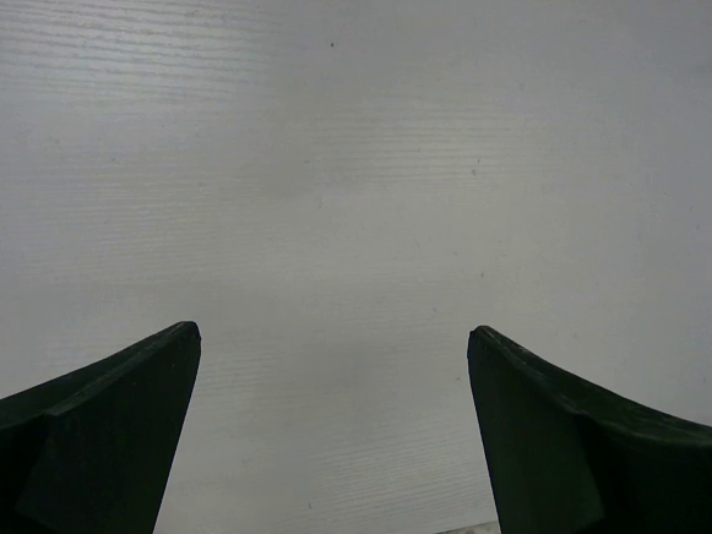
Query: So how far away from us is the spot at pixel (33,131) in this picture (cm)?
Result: 23.5 cm.
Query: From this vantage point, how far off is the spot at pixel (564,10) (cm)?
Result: 30.2 cm.
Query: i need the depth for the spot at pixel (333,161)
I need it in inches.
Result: 11.0 in.
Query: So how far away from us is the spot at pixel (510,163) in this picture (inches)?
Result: 12.2 in.
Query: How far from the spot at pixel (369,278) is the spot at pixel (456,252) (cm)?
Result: 6.0 cm.
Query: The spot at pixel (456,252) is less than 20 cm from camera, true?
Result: No.
